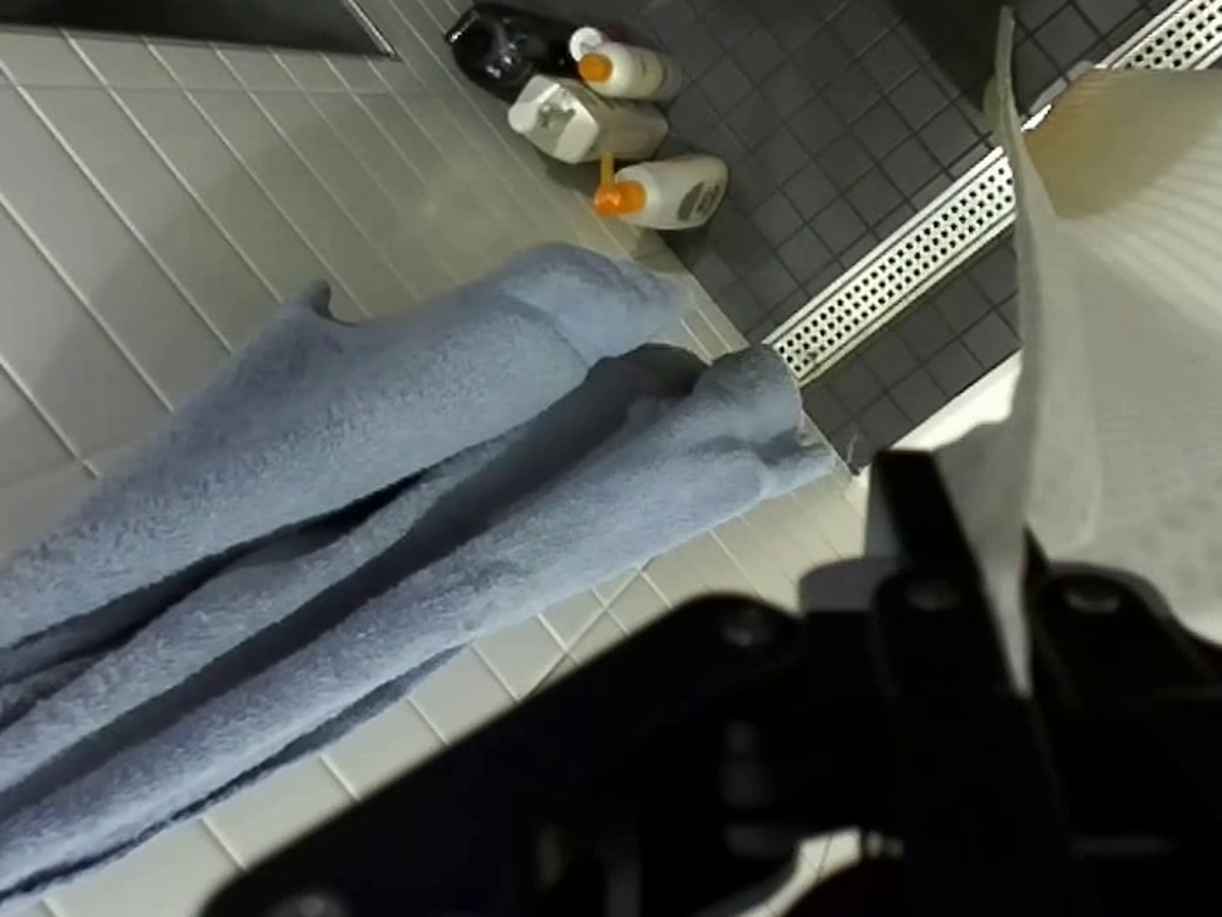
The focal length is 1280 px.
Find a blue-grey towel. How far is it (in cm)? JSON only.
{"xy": [432, 465], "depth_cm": 57.8}
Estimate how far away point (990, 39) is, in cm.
140.5
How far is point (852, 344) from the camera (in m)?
1.519
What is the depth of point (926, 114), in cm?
143.9
